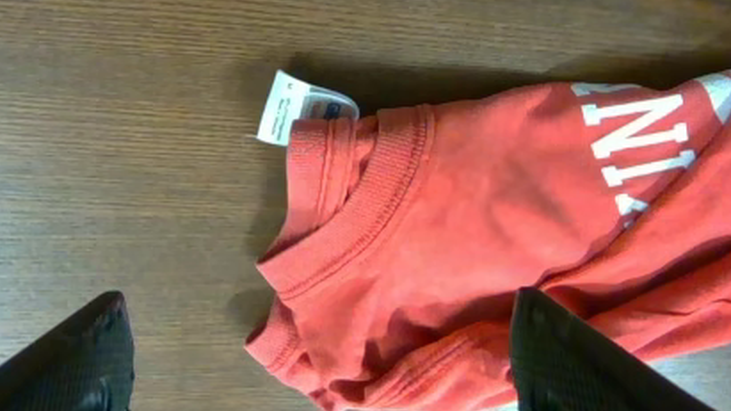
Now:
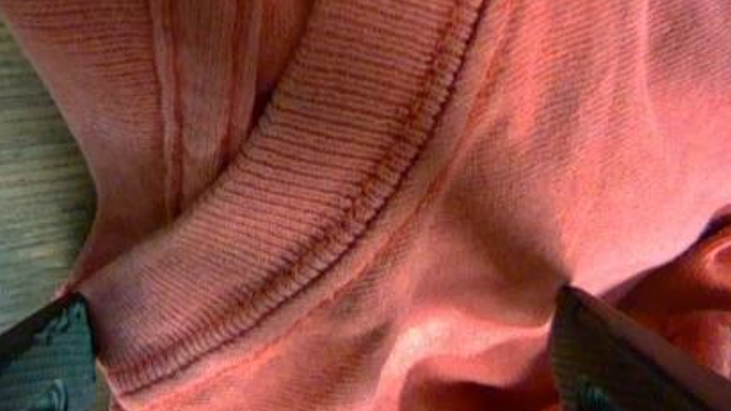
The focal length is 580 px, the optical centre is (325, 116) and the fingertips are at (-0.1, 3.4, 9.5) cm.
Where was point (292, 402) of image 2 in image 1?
[347, 301]
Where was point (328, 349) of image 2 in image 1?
[361, 281]
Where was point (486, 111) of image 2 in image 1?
[413, 207]
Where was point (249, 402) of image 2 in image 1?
[332, 301]
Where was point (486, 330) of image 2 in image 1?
[426, 295]
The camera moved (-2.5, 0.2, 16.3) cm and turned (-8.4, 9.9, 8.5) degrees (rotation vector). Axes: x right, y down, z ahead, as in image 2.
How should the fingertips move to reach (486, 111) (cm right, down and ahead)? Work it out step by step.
In image 1: (413, 207)
Lens distortion: small
With the camera's turn undone = (413, 207) rotated by (8.4, -9.9, -8.5) degrees = (318, 114)
Shift in x = 318 - 486 = -168 px
Pixels from centre = 318 - 325 = -7 px
Depth = (focal length × move right - pixels from centre × move ahead) / shift = (580 × (-2.5) - (-7) × 16.3) / (-168) = (-1450 - (-114.1)) / (-168) = -1335.9 / (-168) = 8.0 cm
Right of the camera = (x - centre x) × depth / focal length = (486 - 325) × 8.0 / 580 = 2.2 cm
Down from the camera = (y - centre y) × depth / focal length = (111 - 116) × 8.0 / 580 = -0.1 cm
From the fingertips = (right, down, depth) - fingertips = (2.2, -0.1, 8.0) - (-0.1, 3.4, 9.5) = (2.3, -3.5, -1.5) cm
Would the fingertips close on that exact spot? no
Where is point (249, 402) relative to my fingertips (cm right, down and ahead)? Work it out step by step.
In image 1: (332, 301)
Lens distortion: small
With the camera's turn undone = (332, 301) rotated by (8.4, -9.9, -8.5) degrees = (253, 217)
Shift in y = 217 - 402 = -185 px
Pixels from centre = 217 - 116 = 101 px
Depth = (focal length × move down - pixels from centre × move ahead) / shift = (580 × 0.2 - 101 × 16.3) / (-185) = (116 - 1646.3) / (-185) = -1530.3 / (-185) = 8.3 cm
Right of the camera = (x - centre x) × depth / focal length = (249 - 325) × 8.3 / 580 = -1.1 cm
Down from the camera = (y - centre y) × depth / focal length = (402 - 116) × 8.3 / 580 = 4.1 cm
From the fingertips = (right, down, depth) - fingertips = (-1.1, 4.1, 8.3) - (-0.1, 3.4, 9.5) = (-1.0, 0.7, -1.2) cm
Would the fingertips close on that exact spot? yes
